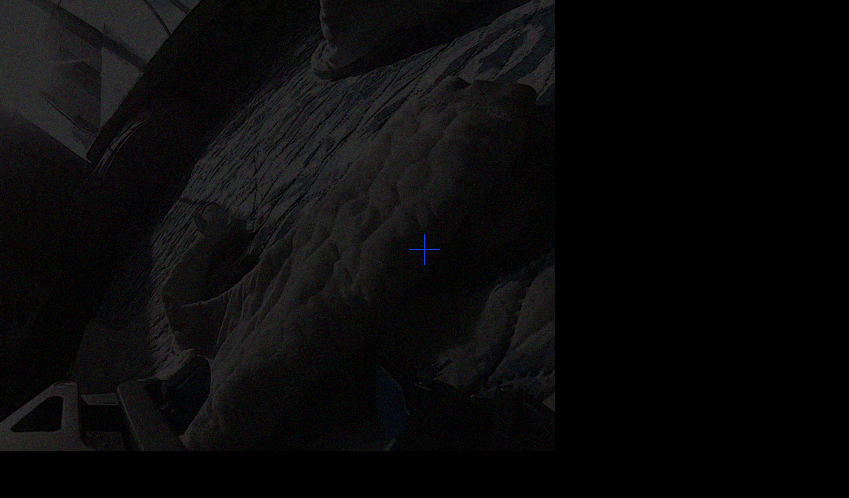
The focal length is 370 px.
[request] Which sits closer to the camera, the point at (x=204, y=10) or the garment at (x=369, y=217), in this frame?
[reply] garment at (x=369, y=217)
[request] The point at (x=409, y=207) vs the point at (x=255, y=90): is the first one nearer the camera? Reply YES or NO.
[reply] YES
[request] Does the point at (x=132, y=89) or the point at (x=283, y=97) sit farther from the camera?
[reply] point at (x=132, y=89)
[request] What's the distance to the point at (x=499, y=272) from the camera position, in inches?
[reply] 4.6
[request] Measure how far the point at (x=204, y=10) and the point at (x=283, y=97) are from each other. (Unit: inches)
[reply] 46.1
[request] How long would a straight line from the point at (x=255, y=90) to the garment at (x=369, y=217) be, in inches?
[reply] 40.5
